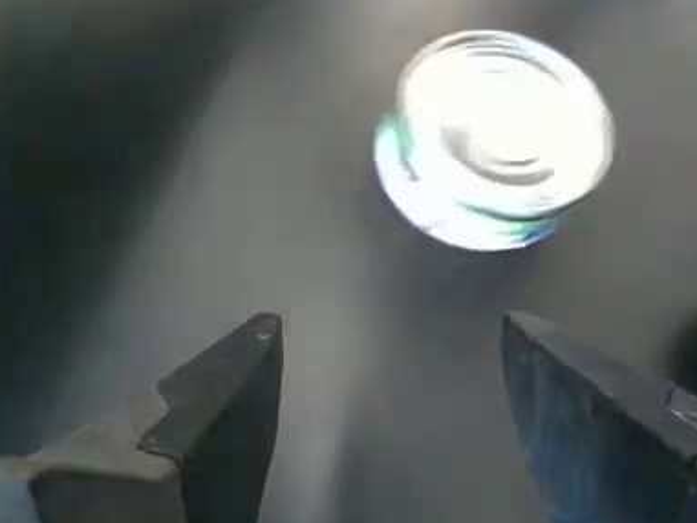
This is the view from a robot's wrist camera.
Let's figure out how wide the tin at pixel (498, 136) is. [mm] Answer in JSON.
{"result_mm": 86}
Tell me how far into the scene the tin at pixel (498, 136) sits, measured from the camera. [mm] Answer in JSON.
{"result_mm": 208}
